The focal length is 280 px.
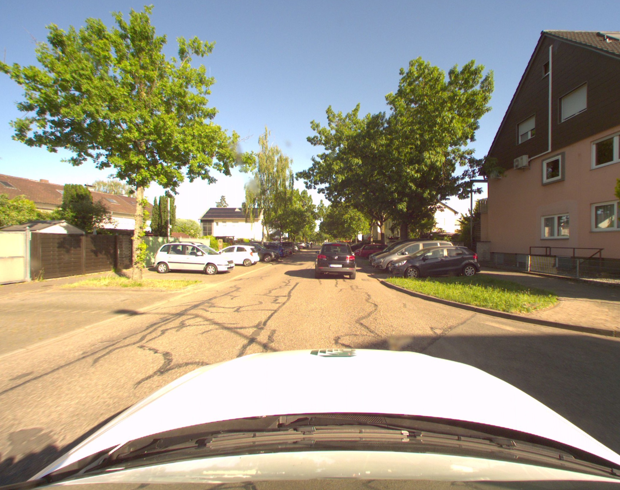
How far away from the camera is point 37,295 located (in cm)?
921

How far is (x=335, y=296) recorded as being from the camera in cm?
811

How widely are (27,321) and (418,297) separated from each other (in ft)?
31.3

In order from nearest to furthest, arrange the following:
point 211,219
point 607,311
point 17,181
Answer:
point 607,311 → point 17,181 → point 211,219

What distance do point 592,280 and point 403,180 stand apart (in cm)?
944

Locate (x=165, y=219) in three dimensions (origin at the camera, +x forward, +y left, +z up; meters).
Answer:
(21.07, 10.47, 1.88)

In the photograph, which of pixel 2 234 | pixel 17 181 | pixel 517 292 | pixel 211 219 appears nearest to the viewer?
pixel 517 292

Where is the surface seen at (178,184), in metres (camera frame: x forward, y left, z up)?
(12.67, 5.75, 2.63)

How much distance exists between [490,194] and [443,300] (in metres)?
16.4

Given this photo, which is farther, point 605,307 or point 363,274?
point 363,274

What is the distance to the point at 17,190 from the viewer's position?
29517 mm

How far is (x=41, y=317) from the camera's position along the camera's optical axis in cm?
669

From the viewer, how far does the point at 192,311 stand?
267 inches

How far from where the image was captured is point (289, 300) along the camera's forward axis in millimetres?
7657

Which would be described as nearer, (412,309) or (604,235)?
(412,309)

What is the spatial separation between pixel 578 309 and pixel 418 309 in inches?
134

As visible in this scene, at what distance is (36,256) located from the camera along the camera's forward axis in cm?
1138

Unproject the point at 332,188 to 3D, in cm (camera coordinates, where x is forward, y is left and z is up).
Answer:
(2489, -211, 505)

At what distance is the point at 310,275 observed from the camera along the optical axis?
45.6ft

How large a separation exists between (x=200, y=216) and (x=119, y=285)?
169 ft

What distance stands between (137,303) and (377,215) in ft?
80.3

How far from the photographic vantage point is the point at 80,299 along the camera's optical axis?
870 centimetres

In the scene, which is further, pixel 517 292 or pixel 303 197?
pixel 303 197
